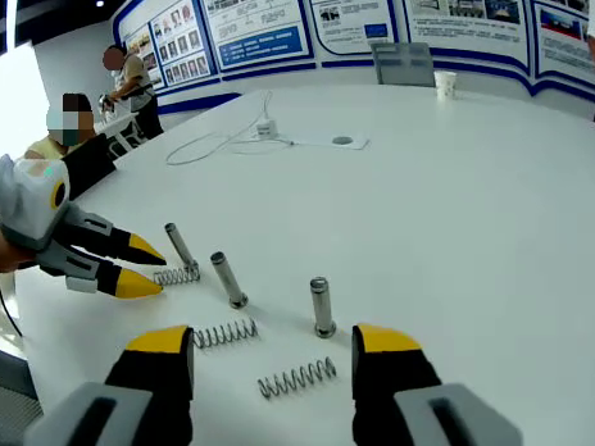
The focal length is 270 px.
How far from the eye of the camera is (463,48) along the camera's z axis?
135.9cm

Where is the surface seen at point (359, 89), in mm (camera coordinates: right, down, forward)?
(233, -475, 867)

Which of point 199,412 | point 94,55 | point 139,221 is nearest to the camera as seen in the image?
point 199,412

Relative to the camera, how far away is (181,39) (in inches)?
99.51

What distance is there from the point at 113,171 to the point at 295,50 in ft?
6.808

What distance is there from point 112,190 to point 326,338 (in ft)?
1.869

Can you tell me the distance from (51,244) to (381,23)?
7.326ft

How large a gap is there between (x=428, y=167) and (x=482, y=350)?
0.933 ft

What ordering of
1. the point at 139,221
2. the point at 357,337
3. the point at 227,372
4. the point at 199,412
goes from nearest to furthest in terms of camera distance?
the point at 357,337 < the point at 199,412 < the point at 227,372 < the point at 139,221

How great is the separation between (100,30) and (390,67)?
4737 mm

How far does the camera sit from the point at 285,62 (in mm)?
2196

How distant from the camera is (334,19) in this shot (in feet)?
5.611

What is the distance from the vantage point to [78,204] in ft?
1.618

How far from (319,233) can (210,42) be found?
3.074 metres

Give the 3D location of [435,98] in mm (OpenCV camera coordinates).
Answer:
(429, -367, 680)

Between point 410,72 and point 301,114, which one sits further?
point 410,72

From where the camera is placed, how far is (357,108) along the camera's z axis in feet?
2.179

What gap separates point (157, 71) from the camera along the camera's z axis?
309.0 cm

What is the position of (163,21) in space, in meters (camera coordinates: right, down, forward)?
(-1.691, -2.602, 2.436)

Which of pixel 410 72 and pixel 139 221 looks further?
pixel 410 72

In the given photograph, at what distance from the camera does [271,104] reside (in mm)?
851

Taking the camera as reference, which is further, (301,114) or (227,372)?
(301,114)

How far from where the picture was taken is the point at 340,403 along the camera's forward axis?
0.486 ft
